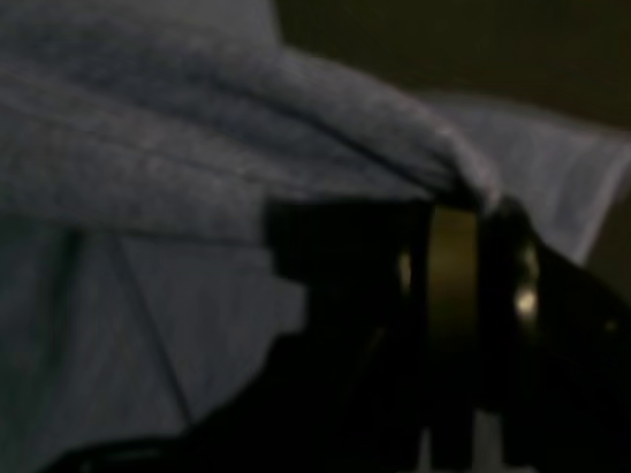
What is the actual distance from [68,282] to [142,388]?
0.106 ft

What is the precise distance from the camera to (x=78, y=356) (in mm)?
174

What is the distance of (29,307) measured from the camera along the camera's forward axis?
17.6 cm

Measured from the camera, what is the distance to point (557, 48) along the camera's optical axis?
0.776ft

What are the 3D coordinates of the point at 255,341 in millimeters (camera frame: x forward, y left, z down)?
(175, 15, 28)

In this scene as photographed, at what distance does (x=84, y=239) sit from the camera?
0.179 meters

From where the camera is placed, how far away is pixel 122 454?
0.557ft

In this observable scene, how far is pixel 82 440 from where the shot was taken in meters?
0.170

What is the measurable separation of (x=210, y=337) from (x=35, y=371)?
1.58 inches

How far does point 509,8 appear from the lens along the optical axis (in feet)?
0.779

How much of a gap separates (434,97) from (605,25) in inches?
3.42

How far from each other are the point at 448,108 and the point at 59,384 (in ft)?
0.471

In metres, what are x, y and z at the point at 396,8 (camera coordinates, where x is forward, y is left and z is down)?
(0.229, -0.030, -0.082)

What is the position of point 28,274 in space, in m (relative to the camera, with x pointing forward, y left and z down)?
(0.177, 0.068, 0.010)

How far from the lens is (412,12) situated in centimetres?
23.0

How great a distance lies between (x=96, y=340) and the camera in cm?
17.5

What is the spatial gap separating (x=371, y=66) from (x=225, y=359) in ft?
0.366

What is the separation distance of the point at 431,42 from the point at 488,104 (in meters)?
0.031
